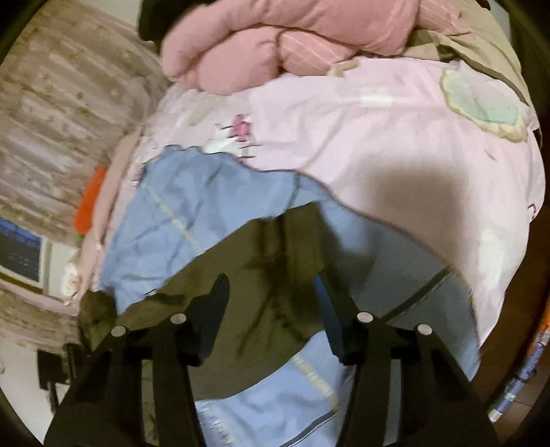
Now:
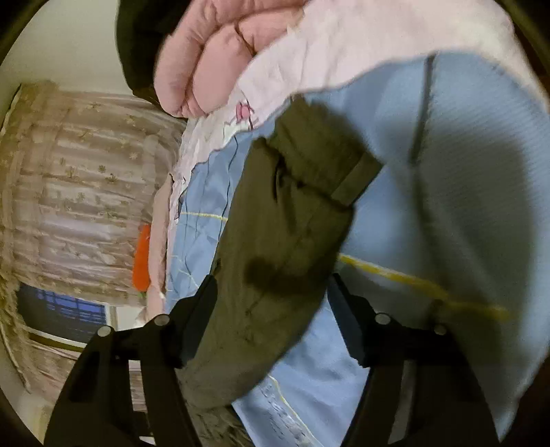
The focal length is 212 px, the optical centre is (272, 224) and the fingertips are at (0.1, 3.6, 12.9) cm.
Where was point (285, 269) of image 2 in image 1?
[249, 335]
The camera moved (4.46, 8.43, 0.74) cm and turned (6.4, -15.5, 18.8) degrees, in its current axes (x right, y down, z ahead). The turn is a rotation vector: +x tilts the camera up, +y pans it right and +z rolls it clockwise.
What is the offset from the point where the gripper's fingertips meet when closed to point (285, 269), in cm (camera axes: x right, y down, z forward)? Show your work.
Same point in image 1: (249, 335)
Lens distortion: too large to triangulate
Depth ~ 13.7 cm
Right of the camera = (x - centre x) * depth / focal length = (285 - 272) * 13.7 / 212 = 0.8 cm
Down from the camera = (y - centre y) * depth / focal length = (269 - 224) * 13.7 / 212 = 2.9 cm
From the fingertips = (right, down, depth) - fingertips = (0.8, 2.9, 13.7) - (0.1, 3.6, 12.9) = (0.7, -0.7, 0.8) cm
Between the fingers? maybe
